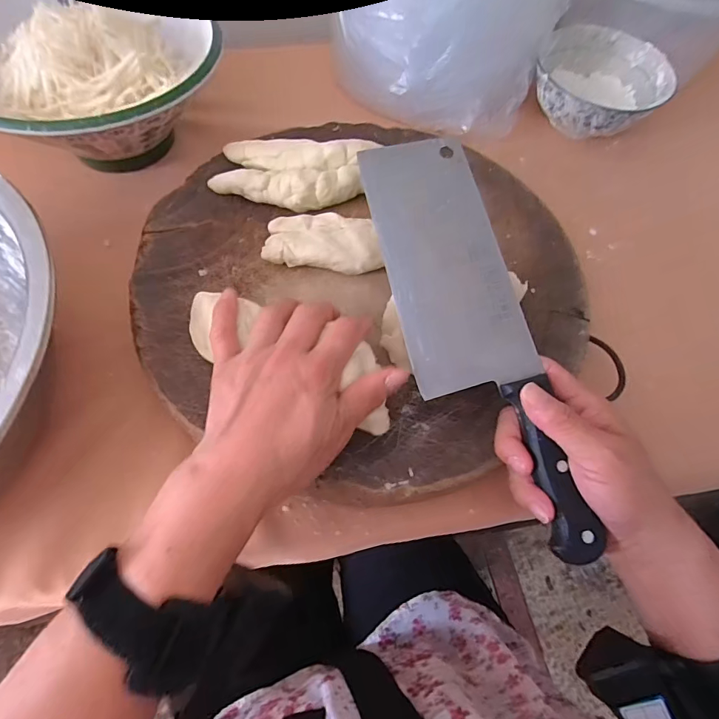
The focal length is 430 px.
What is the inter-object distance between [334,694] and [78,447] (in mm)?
248

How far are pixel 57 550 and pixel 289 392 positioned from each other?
19.2cm

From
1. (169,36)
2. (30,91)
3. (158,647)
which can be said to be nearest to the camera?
(158,647)

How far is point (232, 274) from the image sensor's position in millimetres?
339

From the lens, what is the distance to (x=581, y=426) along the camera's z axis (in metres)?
0.244

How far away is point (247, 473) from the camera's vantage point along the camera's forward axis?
0.692 feet

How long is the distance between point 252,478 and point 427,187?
0.220 metres

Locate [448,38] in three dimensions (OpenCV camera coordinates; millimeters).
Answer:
(85, -306, 410)

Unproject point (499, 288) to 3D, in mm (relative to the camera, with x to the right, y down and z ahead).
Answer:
(94, -47, 288)

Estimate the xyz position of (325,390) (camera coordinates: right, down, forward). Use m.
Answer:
(-0.019, 0.017, 0.237)

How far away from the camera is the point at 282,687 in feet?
1.151

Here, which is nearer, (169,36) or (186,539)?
(186,539)

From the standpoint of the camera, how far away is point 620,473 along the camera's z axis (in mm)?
236

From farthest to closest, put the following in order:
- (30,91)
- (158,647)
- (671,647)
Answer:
(30,91), (671,647), (158,647)

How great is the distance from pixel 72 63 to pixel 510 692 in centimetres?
59.0

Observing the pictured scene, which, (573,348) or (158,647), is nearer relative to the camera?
(158,647)

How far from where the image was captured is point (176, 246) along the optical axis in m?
0.345

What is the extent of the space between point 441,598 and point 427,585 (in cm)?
9.4

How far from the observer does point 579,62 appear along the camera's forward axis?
513mm

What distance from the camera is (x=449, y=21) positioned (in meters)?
0.400

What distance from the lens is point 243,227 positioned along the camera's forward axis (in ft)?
1.182

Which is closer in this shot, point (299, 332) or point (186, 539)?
point (186, 539)

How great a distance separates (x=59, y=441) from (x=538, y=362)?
330mm
